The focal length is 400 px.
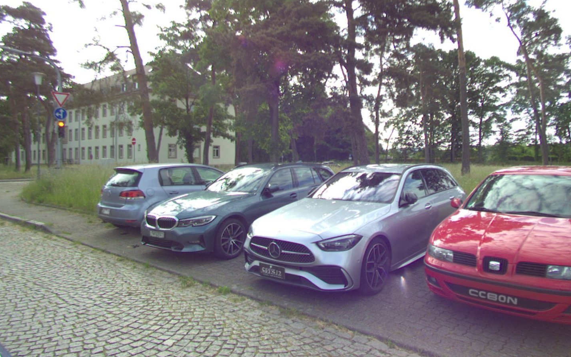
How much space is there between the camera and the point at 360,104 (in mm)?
12503

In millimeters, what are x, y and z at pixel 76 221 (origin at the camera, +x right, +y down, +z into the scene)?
(-5006, 984, 9989)

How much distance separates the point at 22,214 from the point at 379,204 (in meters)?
9.70

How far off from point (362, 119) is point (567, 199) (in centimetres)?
1049

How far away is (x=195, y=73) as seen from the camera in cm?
3247

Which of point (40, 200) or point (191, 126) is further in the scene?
point (191, 126)

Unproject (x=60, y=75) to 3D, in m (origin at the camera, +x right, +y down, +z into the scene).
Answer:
(-21.61, -9.75, 39.29)

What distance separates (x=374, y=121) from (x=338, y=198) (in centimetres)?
1036

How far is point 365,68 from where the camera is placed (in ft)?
41.8

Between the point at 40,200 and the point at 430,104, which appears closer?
the point at 40,200

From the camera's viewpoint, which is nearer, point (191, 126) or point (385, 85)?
point (385, 85)

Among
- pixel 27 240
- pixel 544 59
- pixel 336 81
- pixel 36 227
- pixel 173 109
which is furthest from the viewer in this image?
pixel 544 59

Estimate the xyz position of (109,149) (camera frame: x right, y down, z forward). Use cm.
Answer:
(-2909, -484, 6812)

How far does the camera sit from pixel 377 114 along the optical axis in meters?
15.5

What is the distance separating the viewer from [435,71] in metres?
49.5

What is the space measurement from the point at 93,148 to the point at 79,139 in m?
6.26

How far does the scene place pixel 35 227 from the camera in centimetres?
968

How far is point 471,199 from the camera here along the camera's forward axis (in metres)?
4.89

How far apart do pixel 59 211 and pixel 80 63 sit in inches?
605

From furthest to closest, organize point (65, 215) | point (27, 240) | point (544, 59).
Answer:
point (544, 59), point (65, 215), point (27, 240)

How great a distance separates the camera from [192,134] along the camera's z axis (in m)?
38.8

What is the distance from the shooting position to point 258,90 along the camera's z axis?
37.4 ft

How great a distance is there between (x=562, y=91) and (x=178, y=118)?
46.0 metres
